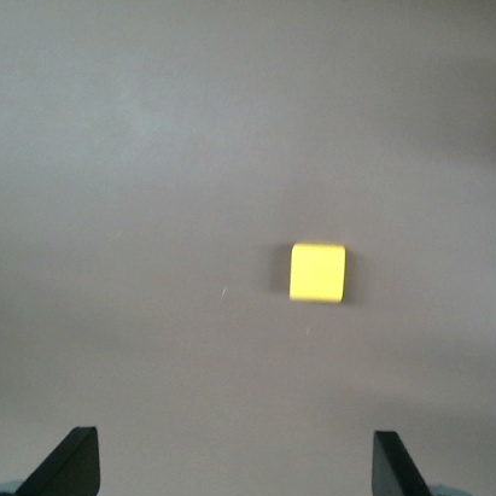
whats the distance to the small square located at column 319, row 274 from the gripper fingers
approx. 28.7 cm
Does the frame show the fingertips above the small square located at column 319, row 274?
no
